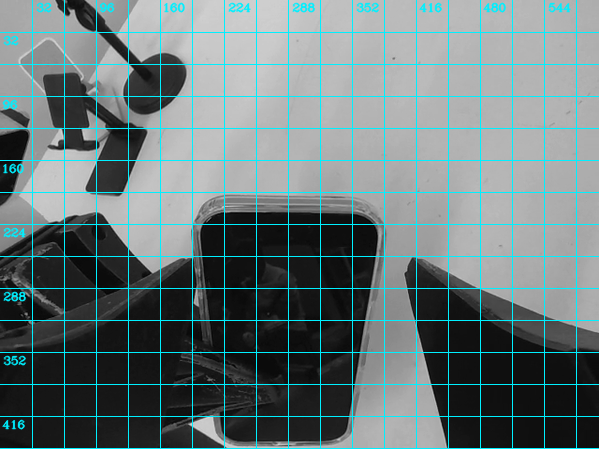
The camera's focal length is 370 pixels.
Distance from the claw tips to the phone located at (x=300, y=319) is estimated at 1.4 inches.
